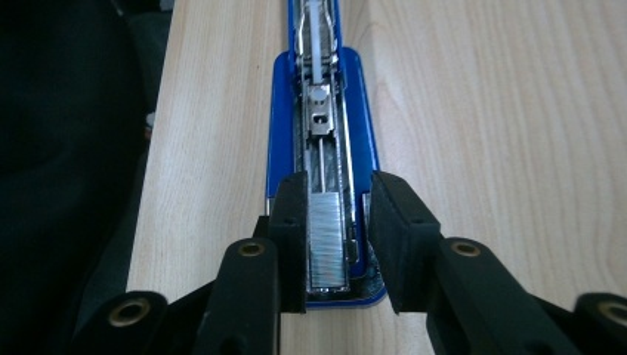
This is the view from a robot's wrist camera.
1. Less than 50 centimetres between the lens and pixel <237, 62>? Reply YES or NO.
YES
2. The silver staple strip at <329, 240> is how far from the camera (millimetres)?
Its depth is about 121 millimetres.
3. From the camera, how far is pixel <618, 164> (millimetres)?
Somewhere near 156 millimetres.
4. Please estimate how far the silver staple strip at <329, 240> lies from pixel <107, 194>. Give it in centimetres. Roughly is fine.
They're about 17 centimetres apart.
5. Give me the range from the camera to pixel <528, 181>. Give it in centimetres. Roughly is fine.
Its depth is about 16 centimetres.
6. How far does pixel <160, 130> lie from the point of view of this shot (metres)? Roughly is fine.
0.18 metres or so.
